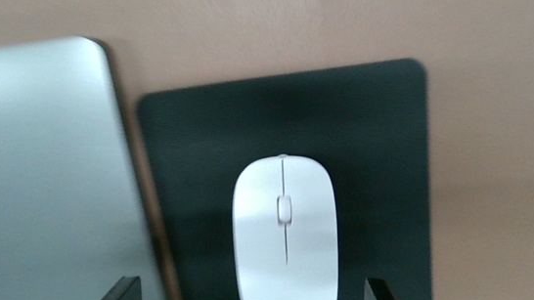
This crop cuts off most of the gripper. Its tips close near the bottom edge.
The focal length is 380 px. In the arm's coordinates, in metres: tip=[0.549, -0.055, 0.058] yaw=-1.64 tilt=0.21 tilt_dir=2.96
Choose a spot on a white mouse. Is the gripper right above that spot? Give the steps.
White mouse: at (285, 200)
Where the gripper would land: (261, 223)
Offset right in the image: about 0.013 m
Offset up in the image: about 0.013 m
Image right, in the arm's axes = (cos(yaw), sin(yaw)) = (cos(-1.64), sin(-1.64)) = (-0.069, -0.998)
Image up, in the arm's axes = (-sin(yaw), cos(yaw)) = (0.998, -0.069)
Move = offset right * image right + offset up * image up = 0.013 * (-0.069, -0.998) + 0.013 * (0.998, -0.069) = (0.012, -0.014) m
Target = tip + move = (0.549, -0.055) + (0.012, -0.014) = (0.561, -0.069) m
Length of the move = sqrt(0.012^2 + (-0.014)^2) = 0.018 m
Lined up (within 0.02 m)? 0.018 < 0.02, so yes
